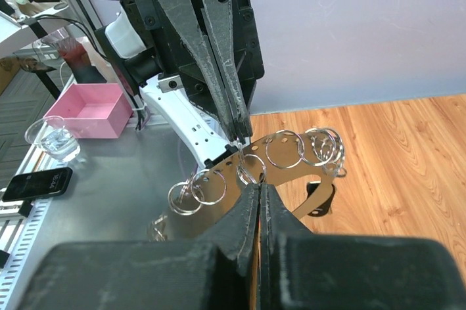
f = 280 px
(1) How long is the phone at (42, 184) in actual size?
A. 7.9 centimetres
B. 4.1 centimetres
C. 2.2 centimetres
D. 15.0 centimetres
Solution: D
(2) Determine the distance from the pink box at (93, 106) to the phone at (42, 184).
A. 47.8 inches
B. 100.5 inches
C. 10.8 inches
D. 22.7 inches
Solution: C
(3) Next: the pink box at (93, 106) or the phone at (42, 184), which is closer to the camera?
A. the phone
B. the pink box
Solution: A
